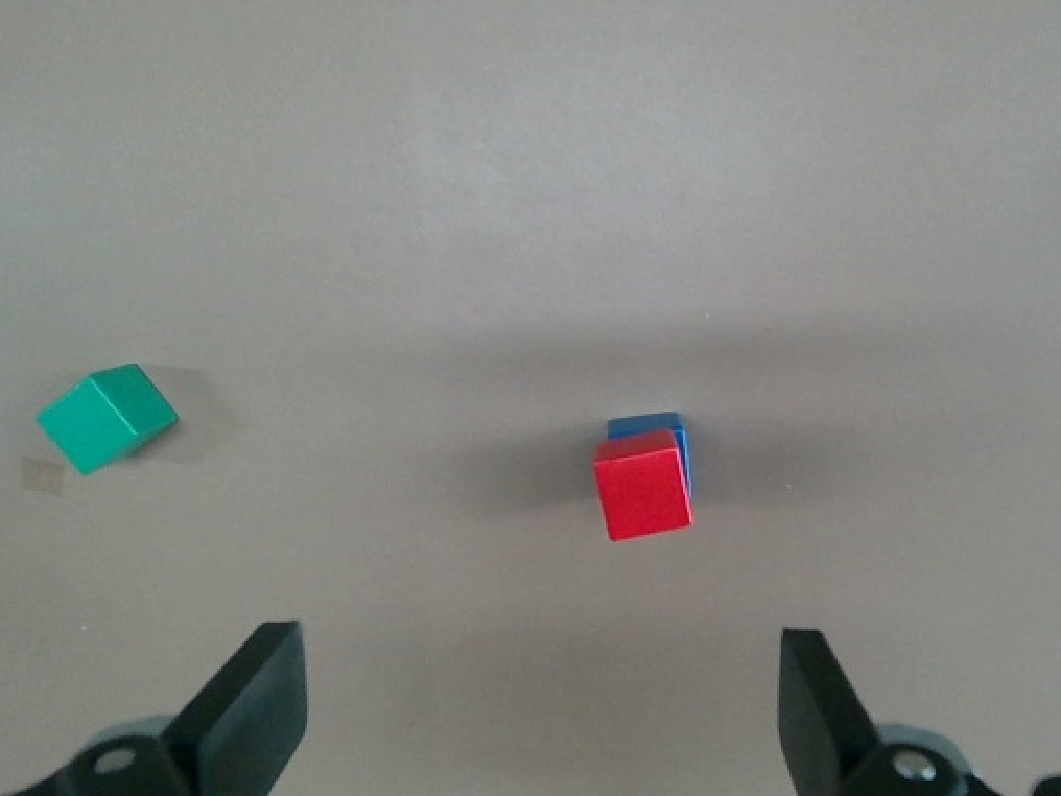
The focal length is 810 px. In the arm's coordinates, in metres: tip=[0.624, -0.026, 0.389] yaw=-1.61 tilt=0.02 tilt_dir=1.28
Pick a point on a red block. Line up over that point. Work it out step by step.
Red block: at (644, 489)
Going straight down, the gripper lands at: (592, 374)
Gap right in the picture ≈ 0.031 m
Gap up in the picture ≈ -0.053 m
Picture right, in the arm's axes = (cos(yaw), sin(yaw)) = (cos(-1.61), sin(-1.61)) = (-0.039, -0.999)
Picture up, in the arm's axes = (-sin(yaw), cos(yaw)) = (0.999, -0.039)
Move = gap right * picture right + gap up * picture up = 0.031 * (-0.039, -0.999) + (-0.053) * (0.999, -0.039) = (-0.054, -0.029) m
New position = tip + move = (0.624, -0.026) + (-0.054, -0.029) = (0.570, -0.055) m
Distance to move = sqrt((-0.054)^2 + (-0.029)^2) = 0.061 m
Already lined up (within 0.02 m)? 0.061 >= 0.02, so no
